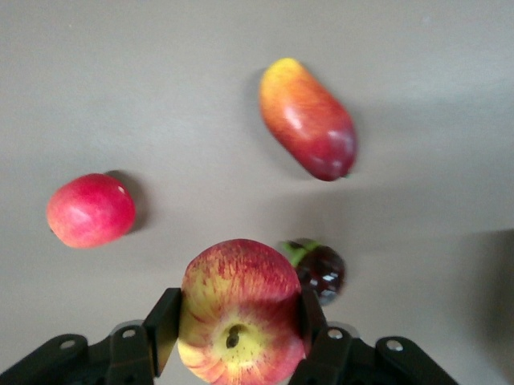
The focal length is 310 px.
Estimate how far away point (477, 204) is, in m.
0.327
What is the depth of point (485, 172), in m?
0.319
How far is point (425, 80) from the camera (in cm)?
30.4
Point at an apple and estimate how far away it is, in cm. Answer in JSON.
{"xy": [240, 313], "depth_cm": 14.1}
